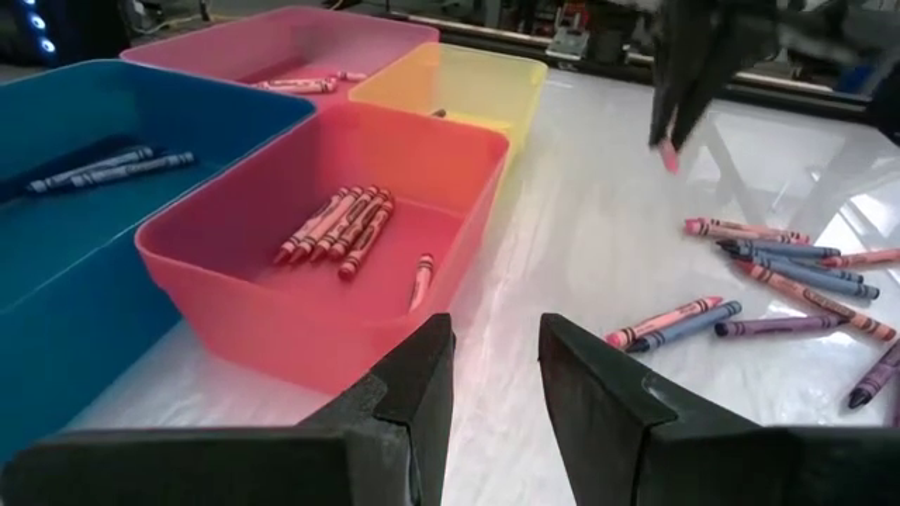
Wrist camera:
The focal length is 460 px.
Operator: If the robot grabbed the purple crayon at 779,325 when it meant to grab the pink crayon at 626,335, did it err to the left or right?
Robot: Right
Operator: To carry the pink crayon at 626,335 over to the purple crayon at 779,325, should the arm head toward the left side of the frame?
Robot: No
Operator: Counting pixel columns from the left edge, does the pink tray at 307,325 come before the middle column?
Robot: Yes
